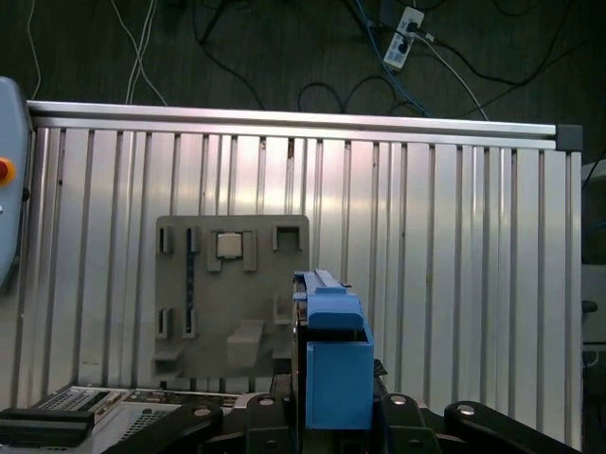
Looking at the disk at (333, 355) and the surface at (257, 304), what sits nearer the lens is the disk at (333, 355).
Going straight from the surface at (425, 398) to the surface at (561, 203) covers 33.8cm.
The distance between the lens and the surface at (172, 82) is 137.8cm.
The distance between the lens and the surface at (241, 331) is 42.9cm.
